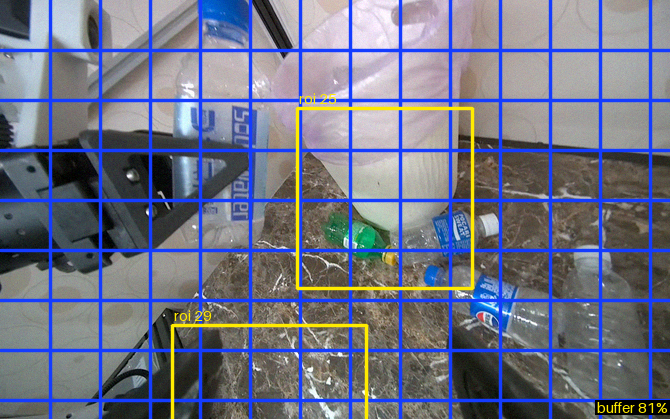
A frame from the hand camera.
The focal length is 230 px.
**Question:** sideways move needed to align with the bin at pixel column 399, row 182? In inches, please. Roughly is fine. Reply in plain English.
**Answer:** With respect to the gripper tips, the lateral displacement of the bin at pixel column 399, row 182 is 4 inches to the right.

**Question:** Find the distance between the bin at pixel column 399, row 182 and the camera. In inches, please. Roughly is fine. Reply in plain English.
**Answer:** The distance from the camera to the bin at pixel column 399, row 182 comes out to 14 inches.

